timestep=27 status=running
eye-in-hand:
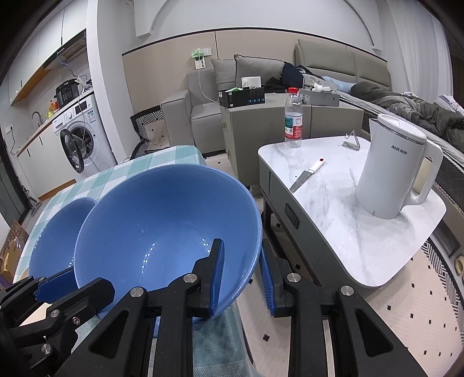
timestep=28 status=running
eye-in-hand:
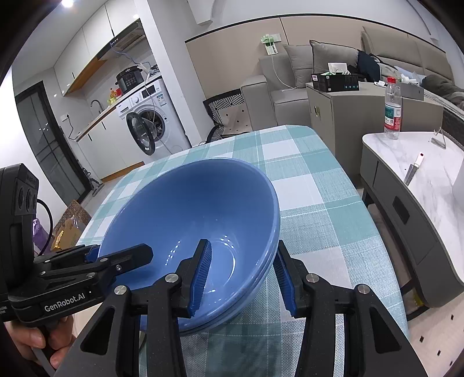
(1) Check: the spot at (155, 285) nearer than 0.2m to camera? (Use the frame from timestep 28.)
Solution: yes
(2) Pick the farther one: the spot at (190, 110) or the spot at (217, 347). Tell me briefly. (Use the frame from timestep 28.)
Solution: The spot at (190, 110), I'd say.
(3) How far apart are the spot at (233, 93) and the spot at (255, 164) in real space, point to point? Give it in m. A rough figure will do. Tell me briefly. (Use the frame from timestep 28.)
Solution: Approximately 1.73m.
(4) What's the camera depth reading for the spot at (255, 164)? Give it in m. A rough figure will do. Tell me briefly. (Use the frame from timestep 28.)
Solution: The spot at (255, 164) sits about 0.35m away.
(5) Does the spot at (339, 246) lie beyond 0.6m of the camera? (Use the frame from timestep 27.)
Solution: no
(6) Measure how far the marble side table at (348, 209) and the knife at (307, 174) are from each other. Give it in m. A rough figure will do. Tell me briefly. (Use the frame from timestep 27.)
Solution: It comes to 0.16m.
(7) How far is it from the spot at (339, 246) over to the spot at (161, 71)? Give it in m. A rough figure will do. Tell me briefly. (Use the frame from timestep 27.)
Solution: Best guess: 2.08m.
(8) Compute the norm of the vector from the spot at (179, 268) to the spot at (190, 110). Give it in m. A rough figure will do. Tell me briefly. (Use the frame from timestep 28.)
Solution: roughly 1.64m
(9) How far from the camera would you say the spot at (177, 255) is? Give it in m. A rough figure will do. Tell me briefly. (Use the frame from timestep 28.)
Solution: It's roughly 0.18m from the lens.
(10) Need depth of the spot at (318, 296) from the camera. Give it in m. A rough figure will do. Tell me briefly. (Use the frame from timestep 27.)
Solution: About 0.06m.
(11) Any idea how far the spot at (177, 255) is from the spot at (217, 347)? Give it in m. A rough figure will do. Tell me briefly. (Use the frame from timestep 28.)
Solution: Around 0.11m, point to point.
